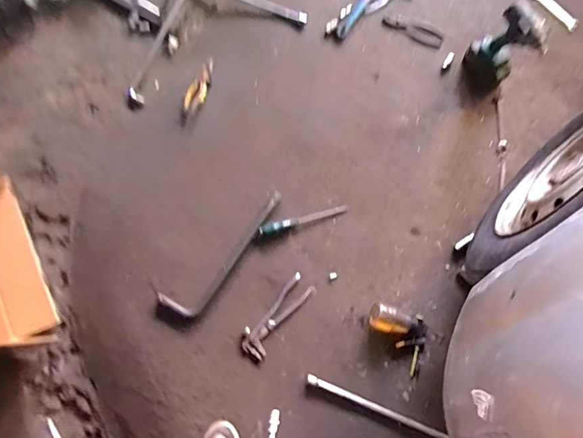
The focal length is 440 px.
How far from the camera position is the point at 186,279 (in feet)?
4.090

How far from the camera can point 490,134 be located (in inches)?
51.89

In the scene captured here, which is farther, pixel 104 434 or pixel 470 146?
pixel 470 146

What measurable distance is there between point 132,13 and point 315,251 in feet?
3.127

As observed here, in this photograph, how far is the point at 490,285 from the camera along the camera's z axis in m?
0.600

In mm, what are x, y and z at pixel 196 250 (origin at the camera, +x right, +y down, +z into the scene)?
(-271, 90, 1274)

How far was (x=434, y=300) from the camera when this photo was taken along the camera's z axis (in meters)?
1.228

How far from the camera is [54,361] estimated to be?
1223mm

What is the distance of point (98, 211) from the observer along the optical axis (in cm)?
128.6

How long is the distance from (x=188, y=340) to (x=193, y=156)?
1.762ft

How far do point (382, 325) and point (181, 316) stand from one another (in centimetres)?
53.4

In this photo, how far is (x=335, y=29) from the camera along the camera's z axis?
1.361 m

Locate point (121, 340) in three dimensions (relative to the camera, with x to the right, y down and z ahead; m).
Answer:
(-0.458, 0.327, 1.203)

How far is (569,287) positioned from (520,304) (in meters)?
0.066

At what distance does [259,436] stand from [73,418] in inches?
20.26

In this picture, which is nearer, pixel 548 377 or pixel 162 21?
pixel 548 377

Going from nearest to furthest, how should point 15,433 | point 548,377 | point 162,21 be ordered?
point 548,377
point 15,433
point 162,21

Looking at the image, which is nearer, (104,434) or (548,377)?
(548,377)

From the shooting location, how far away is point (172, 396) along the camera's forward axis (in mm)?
1171

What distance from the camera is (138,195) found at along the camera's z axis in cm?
132.9

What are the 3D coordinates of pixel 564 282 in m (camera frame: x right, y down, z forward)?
(0.305, 0.071, 0.481)

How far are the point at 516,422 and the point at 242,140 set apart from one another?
1047 mm

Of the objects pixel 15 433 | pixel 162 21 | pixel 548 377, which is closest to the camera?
pixel 548 377
